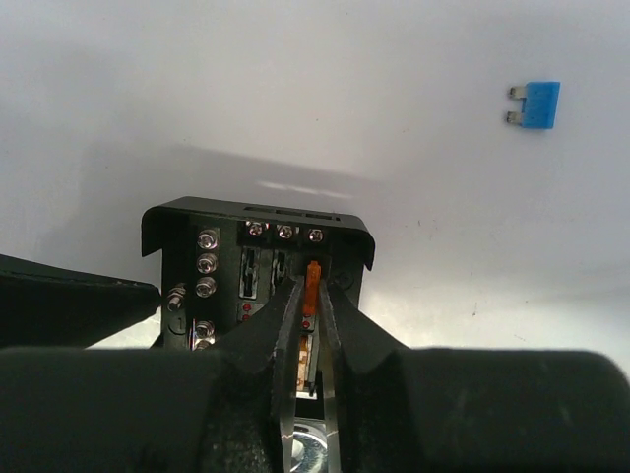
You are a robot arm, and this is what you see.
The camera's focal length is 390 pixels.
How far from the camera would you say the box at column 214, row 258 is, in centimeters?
15.2
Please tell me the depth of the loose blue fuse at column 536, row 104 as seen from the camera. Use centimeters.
15.8
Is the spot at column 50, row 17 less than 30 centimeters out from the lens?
Yes
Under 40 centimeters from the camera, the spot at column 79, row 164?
Yes
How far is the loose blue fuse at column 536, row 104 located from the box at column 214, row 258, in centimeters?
14.6
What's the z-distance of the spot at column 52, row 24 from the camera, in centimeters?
15.8
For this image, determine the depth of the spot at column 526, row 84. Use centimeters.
15.9
